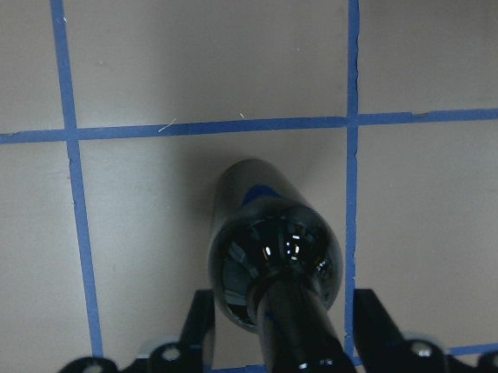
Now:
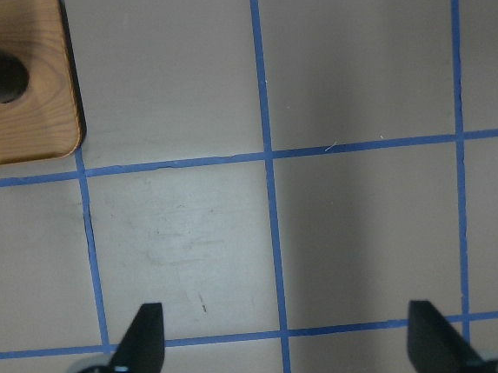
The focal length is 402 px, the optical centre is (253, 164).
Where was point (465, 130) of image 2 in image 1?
[360, 113]
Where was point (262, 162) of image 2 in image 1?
[63, 143]
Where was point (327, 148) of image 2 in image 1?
[161, 128]
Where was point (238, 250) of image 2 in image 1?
[31, 271]
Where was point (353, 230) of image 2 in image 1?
[199, 247]
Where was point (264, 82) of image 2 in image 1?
[62, 20]
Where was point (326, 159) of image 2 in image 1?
[160, 144]
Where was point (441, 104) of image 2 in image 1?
[329, 73]
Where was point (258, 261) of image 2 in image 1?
[62, 286]
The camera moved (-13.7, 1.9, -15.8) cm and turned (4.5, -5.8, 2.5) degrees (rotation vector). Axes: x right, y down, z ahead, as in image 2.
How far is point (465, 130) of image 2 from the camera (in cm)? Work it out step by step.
In image 1: (360, 113)
Lens distortion: small
Without the rotation = (360, 113) rotated by (-4.5, 5.8, -2.5) degrees = (402, 138)
Parallax in x = 402 - 465 = -63 px
Pixels from centre = 402 - 253 = 149 px
Depth = (focal length × move right - pixels from centre × move ahead) / parallax = (402 × (-13.7) - 149 × (-15.8)) / (-63) = (-5507.4 - (-2354.2)) / (-63) = -3153.2 / (-63) = 50.1 cm
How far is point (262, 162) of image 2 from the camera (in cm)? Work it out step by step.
In image 1: (63, 143)
Lens distortion: small
Without the rotation = (63, 143) rotated by (-4.5, 5.8, -2.5) degrees = (111, 182)
Parallax in x = 111 - 262 = -151 px
Pixels from centre = 111 - 253 = -142 px
Depth = (focal length × move right - pixels from centre × move ahead) / parallax = (402 × (-13.7) - (-142) × (-15.8)) / (-151) = (-5507.4 - 2243.6) / (-151) = -7751 / (-151) = 51.3 cm
